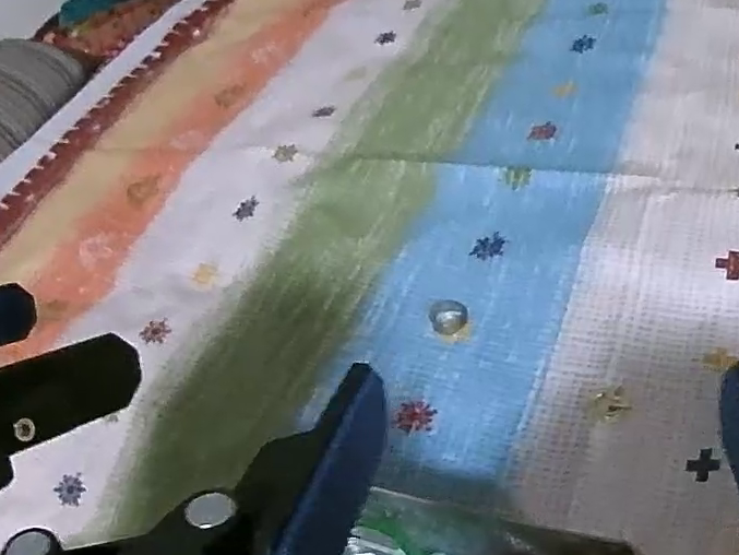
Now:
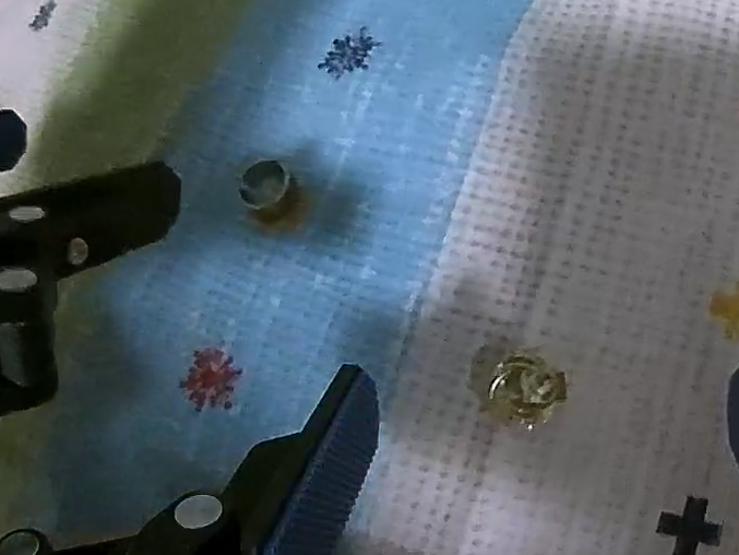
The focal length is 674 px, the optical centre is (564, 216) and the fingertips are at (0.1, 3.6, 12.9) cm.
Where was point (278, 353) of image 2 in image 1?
[461, 400]
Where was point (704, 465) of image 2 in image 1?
[708, 435]
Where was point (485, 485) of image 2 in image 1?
[587, 454]
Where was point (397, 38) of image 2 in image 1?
[518, 238]
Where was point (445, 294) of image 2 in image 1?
[559, 365]
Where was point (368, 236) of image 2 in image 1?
[511, 340]
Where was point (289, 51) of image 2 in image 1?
[449, 245]
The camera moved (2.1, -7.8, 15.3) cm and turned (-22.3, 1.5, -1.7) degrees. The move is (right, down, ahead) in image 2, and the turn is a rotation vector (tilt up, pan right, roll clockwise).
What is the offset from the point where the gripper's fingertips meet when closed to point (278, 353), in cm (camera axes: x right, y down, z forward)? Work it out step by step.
Match in image 1: (461, 400)
Lens distortion: large, but it has little effect on this depth
Without the rotation = (461, 400) rotated by (22.3, -1.5, 1.7) degrees = (444, 130)
Disparity in y = 130 - 353 = -223 px
Pixels from centre = 130 - 216 = -86 px
Depth = (focal length * move down - pixels from centre * move ahead) / disparity = (674 * (-7.8) - (-86) * 15.3) / (-223) = (-5257.2 - (-1315.8)) / (-223) = -3941.4 / (-223) = 17.7 cm
Right of the camera ≈ -8.1 cm
Down from the camera ≈ 3.9 cm
Offset = (right, down, depth) - fingertips = (-8.1, 3.9, 17.7) - (0.1, 3.6, 12.9) = (-8.2, 0.3, 4.8) cm
Would the fingertips close on that exact spot? no
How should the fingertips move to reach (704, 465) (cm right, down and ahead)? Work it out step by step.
Match in image 1: (708, 435)
Lens distortion: large, but it has little effect on this depth
Without the rotation = (708, 435) rotated by (22.3, -1.5, 1.7) degrees = (681, 169)
Disparity in y = 169 - 465 = -296 px
Pixels from centre = 169 - 216 = -47 px
Depth = (focal length * move down - pixels from centre * move ahead) / disparity = (674 * (-7.8) - (-47) * 15.3) / (-296) = (-5257.2 - (-719.1)) / (-296) = -4538.1 / (-296) = 15.3 cm
Right of the camera ≈ 3.4 cm
Down from the camera ≈ 6.1 cm
Offset = (right, down, depth) - fingertips = (3.4, 6.1, 15.3) - (0.1, 3.6, 12.9) = (3.3, 2.5, 2.4) cm
Would the fingertips close on that exact spot? no
